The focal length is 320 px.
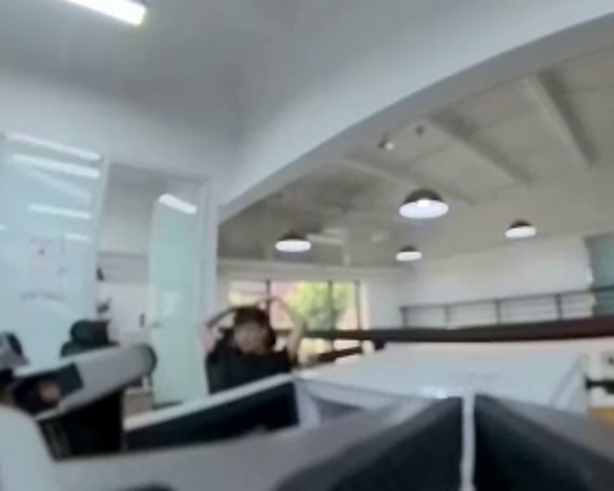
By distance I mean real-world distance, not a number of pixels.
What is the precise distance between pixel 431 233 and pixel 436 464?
593.0 centimetres

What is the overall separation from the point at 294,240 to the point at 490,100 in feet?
11.686

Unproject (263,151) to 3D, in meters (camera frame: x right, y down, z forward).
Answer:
(-0.378, -0.760, 2.815)

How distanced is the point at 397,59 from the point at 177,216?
2.760 metres

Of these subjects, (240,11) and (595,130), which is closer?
(240,11)

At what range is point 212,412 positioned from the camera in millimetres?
482

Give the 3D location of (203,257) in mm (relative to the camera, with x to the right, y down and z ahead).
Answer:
(-963, 108, 3269)

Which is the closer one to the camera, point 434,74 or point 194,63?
point 434,74

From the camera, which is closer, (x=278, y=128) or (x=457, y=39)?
(x=457, y=39)

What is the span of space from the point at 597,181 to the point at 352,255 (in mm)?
4489

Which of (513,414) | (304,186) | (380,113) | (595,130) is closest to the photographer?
(513,414)

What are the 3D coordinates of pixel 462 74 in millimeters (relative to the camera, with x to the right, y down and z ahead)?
(627, -788, 1238)

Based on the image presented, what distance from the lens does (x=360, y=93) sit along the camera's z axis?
180.8 cm

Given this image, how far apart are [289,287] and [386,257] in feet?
5.918

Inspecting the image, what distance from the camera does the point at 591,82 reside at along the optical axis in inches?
96.56

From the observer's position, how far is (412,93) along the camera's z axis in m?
1.452

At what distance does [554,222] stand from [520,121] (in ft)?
6.248

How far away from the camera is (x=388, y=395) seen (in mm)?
389

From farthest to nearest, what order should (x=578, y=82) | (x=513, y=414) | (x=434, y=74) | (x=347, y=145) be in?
(x=578, y=82) → (x=347, y=145) → (x=434, y=74) → (x=513, y=414)

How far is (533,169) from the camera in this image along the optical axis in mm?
4257

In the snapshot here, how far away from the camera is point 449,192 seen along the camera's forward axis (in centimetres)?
514.3

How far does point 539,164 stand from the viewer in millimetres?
4108

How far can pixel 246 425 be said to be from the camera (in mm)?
511
